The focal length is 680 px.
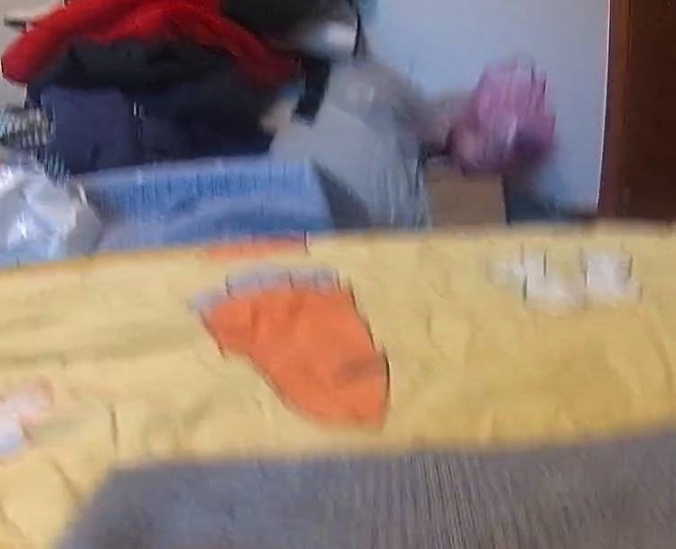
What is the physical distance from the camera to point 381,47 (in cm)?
209.9

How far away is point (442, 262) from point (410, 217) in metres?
1.258

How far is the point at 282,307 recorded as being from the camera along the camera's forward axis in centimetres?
40.2

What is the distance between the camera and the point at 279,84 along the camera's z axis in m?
1.669

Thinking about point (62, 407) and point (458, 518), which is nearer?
point (458, 518)

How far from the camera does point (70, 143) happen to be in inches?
53.92

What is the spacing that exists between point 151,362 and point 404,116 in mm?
1514

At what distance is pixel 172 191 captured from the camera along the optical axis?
2.315 feet

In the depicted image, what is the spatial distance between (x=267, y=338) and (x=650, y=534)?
0.223m

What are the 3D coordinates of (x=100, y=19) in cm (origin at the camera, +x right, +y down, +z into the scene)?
(-54.2, -60.4, 141.5)

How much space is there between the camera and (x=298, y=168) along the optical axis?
2.330 feet

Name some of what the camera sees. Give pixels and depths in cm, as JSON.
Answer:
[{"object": "pink bag", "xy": [509, 111], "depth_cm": 184.6}, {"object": "grey-blue knit garment", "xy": [577, 518], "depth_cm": 21.7}]

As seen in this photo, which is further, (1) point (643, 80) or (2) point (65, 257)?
(1) point (643, 80)

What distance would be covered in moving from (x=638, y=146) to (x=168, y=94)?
1.532 meters

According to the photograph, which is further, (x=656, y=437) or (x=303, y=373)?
(x=303, y=373)

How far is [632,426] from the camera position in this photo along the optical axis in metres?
0.273

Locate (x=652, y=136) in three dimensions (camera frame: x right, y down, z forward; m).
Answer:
(1.044, -0.511, 2.099)

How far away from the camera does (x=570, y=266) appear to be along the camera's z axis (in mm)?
448
